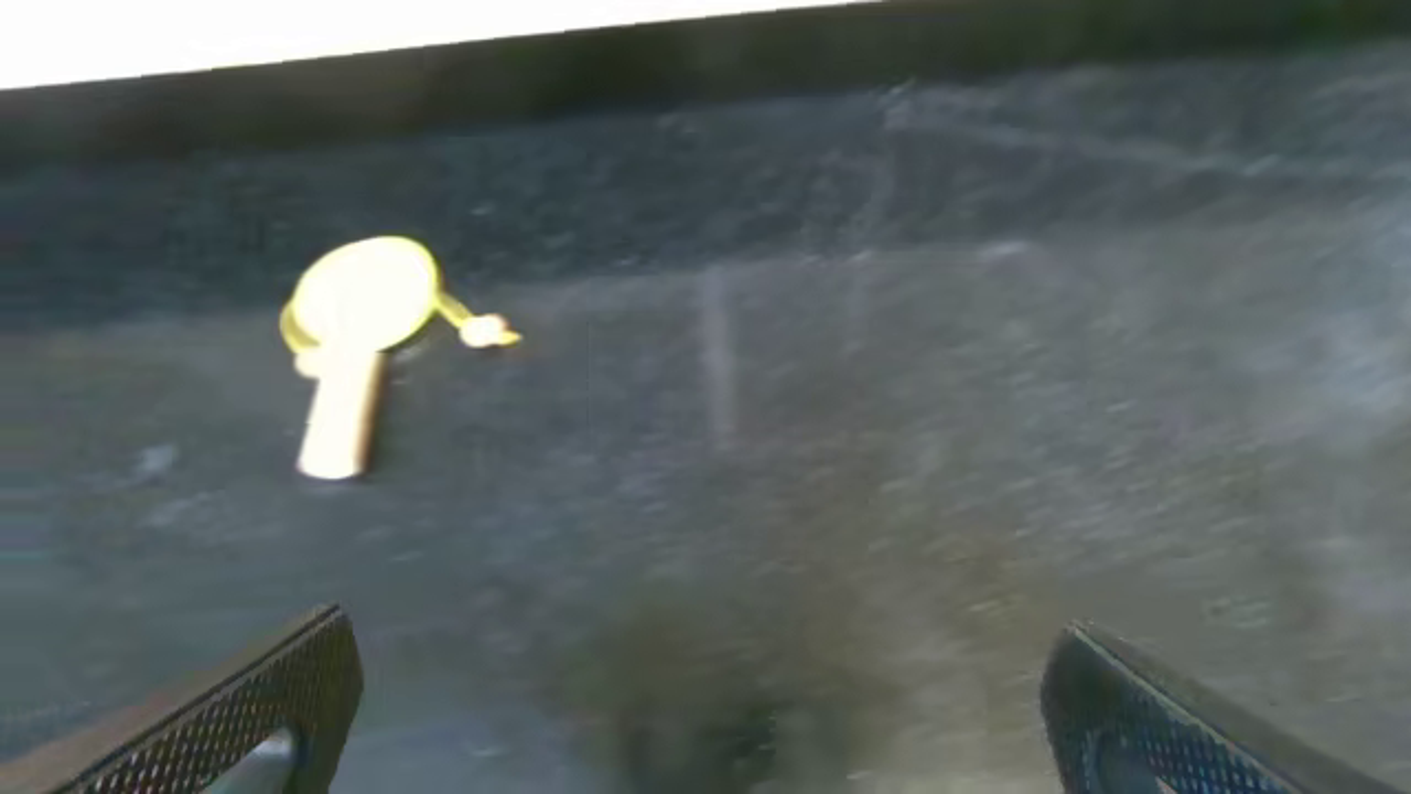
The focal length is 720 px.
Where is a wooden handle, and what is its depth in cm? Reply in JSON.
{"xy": [349, 367], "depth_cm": 26.1}
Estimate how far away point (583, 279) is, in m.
0.291
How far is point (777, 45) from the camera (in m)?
0.336
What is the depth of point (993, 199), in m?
0.296
